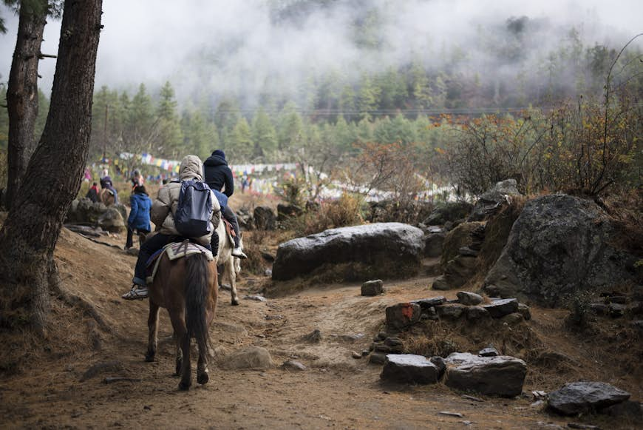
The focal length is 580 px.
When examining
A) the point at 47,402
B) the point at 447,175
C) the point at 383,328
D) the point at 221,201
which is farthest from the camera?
the point at 447,175

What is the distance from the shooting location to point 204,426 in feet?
14.4

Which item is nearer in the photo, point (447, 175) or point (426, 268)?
point (426, 268)

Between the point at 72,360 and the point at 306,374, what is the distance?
8.49ft

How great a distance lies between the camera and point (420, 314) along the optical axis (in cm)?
739

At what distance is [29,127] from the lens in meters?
10.4

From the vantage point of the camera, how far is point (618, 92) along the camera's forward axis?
11781mm

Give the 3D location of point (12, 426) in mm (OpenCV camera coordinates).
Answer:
(-2284, 1565, 4277)

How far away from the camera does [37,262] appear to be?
660cm

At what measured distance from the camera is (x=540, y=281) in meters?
8.01

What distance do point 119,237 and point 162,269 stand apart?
12467 millimetres

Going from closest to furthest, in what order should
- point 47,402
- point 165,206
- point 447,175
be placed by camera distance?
point 47,402 < point 165,206 < point 447,175

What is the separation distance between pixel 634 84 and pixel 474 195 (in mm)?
5149

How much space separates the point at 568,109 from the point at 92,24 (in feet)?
34.1

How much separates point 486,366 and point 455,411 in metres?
0.83

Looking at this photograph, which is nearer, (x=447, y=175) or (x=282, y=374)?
(x=282, y=374)

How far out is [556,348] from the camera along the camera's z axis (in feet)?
21.7

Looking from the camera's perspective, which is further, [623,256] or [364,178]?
[364,178]

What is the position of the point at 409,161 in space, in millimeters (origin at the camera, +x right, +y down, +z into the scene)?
(3757, -2263, 24578)

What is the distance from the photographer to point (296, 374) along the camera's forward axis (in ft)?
21.6

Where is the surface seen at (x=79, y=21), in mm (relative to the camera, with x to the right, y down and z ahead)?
(-2818, -2254, 6727)

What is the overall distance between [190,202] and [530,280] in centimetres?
486

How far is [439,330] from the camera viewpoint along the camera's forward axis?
23.2 ft
